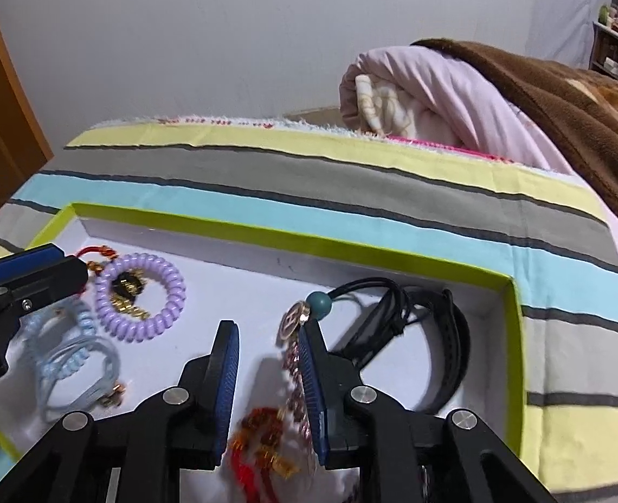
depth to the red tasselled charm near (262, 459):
4.3 inches
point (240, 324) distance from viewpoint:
6.4 inches
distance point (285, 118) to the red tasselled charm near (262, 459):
49.7 inches
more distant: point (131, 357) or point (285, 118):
point (285, 118)
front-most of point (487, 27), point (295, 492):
point (295, 492)
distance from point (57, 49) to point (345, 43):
41.3 inches
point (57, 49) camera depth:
29.8 inches
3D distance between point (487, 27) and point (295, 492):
64.2 inches
